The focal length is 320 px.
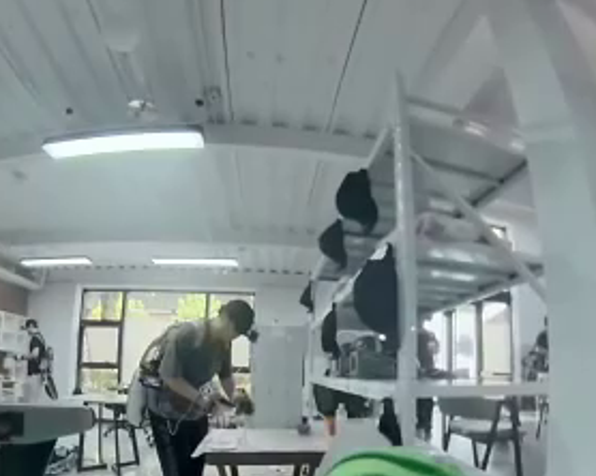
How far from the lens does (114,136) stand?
2094 millimetres

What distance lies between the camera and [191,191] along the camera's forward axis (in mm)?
3455

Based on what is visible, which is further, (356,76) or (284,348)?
(284,348)

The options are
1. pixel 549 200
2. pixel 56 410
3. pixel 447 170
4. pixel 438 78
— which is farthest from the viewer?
pixel 438 78

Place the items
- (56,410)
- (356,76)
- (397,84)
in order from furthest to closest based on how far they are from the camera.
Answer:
(356,76), (397,84), (56,410)

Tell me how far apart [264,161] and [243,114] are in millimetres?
578

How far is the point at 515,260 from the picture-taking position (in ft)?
2.809

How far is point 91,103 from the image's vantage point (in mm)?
2287

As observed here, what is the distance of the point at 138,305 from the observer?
4.490 metres

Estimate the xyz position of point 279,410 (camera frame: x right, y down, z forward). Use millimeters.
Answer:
(-335, 2600, 4453)

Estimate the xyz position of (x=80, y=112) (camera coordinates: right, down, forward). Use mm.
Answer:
(-1624, -1029, 2336)

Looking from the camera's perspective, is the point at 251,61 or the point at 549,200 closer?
the point at 549,200

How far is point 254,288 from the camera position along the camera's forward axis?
480.4 cm

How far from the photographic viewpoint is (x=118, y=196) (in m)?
3.453

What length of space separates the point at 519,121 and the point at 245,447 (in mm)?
1872

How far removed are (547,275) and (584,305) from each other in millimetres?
162

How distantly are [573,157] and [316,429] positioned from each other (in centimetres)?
199.0

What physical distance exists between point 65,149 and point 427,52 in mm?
2399

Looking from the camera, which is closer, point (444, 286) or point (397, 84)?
point (397, 84)

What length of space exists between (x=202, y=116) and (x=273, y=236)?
2.036 meters

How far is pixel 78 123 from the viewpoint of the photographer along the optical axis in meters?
2.434

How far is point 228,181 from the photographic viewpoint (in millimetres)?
3313

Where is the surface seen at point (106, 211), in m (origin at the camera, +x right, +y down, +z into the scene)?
(-2.228, -0.411, 3.696)
